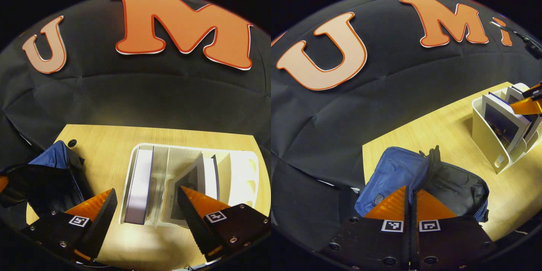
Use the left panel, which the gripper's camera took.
- How far away does the pale wood desk at [104, 150] sit from the point where this was shot (metres)?
- 0.488m.
- Distance, the pale wood desk at [104, 150] to the surface at [225, 183] (metres)?
- 0.458m.
- Seen from the camera, which is farther off, the surface at [222, 207] or the surface at [236, 93]?
- The surface at [236, 93].
- What margin of depth does the surface at [237, 110] have over the surface at [225, 183] (metres)?
- 0.105m.
